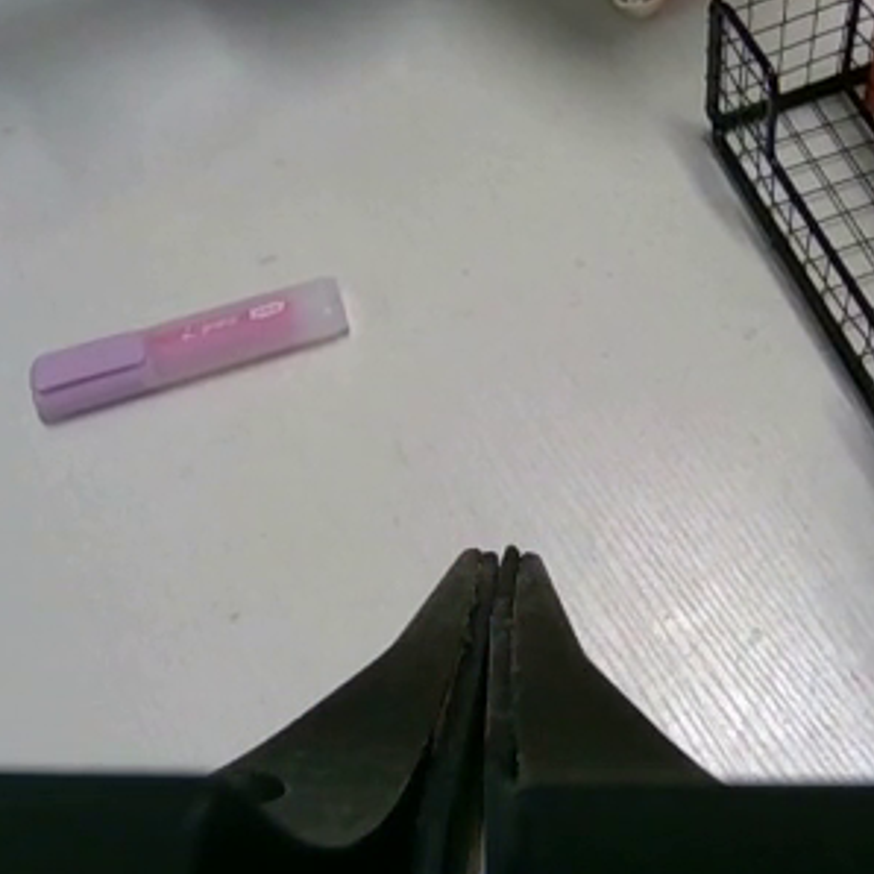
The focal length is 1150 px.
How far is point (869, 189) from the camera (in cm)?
44.3
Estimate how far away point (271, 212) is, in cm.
46.0
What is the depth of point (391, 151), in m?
0.47
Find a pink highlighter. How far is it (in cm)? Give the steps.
Position in the image: (89, 376)
Opposite edges: (34, 392), (341, 301)
Apparent size = sqrt((341 - 34)^2 + (392 - 301)^2) = 320 px
Actual size ≈ 11.5 cm
Depth = focal length * actual size / apparent size = 1150 * 11.5 / 320 = 41.3 cm
